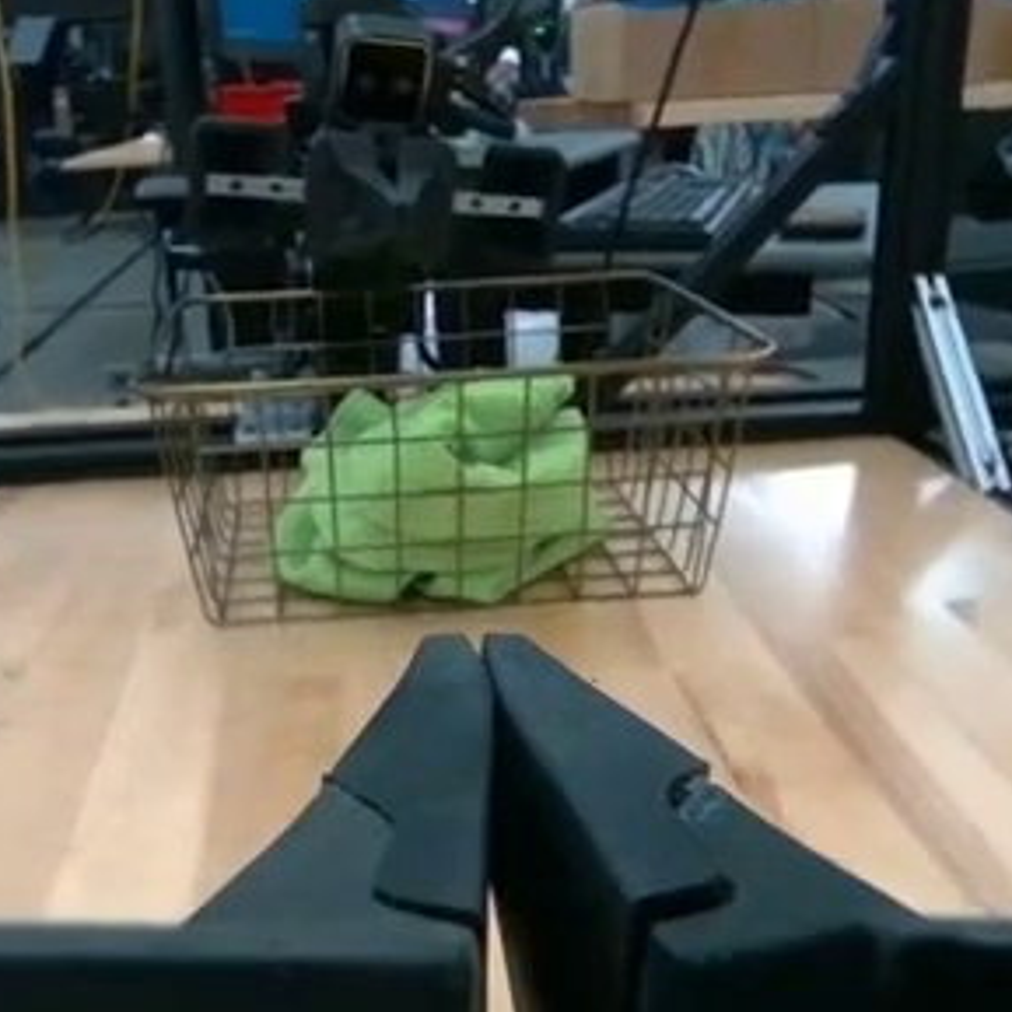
required jaw opening for the cloth at (442, 506): 10.0 cm
depth of the cloth at (442, 506): 53.0 cm
